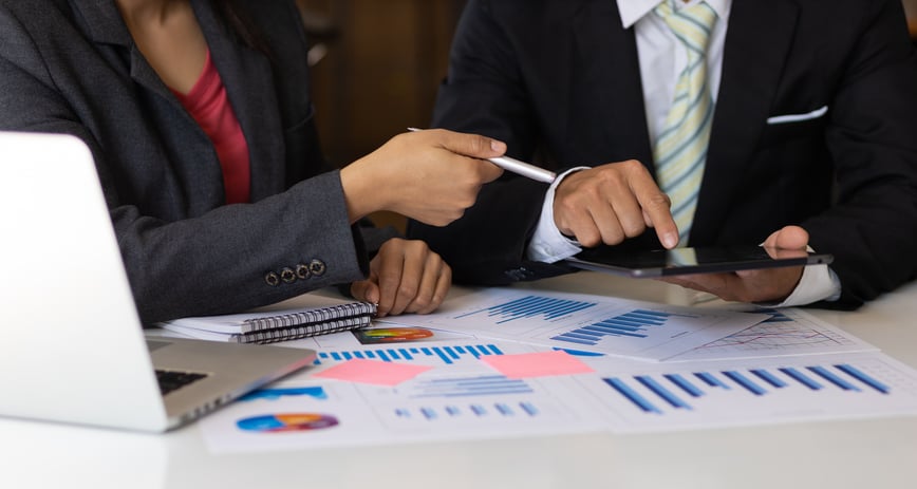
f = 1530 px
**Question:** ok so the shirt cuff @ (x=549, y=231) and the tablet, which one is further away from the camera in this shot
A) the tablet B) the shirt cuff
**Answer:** B

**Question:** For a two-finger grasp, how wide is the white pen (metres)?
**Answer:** 0.01 m

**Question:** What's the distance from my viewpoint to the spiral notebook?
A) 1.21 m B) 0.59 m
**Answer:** A

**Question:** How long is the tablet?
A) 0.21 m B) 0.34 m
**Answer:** A

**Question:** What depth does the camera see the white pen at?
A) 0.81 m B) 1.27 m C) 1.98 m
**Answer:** B

